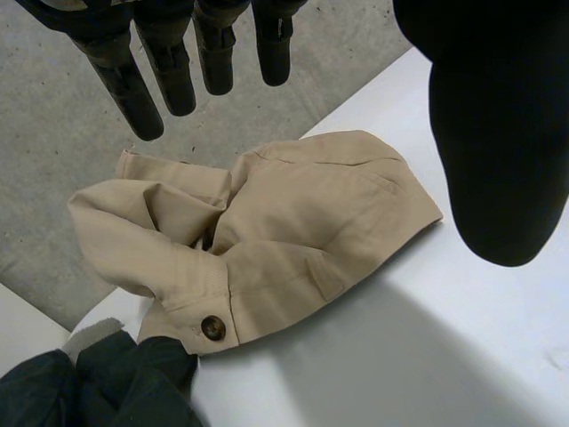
Operator: Estimate the distance from the camera to the spot at pixel 471,390. Use mm. Return JSON.
Robot: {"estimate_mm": 174}
Operator: How long would a straight line from the spot at pixel 202,132 to the spot at pixel 252,270 be? Use mm. Return JSON.
Robot: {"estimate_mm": 371}
Operator: For the spot at pixel 55,146 and the spot at pixel 252,270, whose distance to the camera is larger? Return JSON.
Robot: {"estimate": "spot at pixel 55,146"}
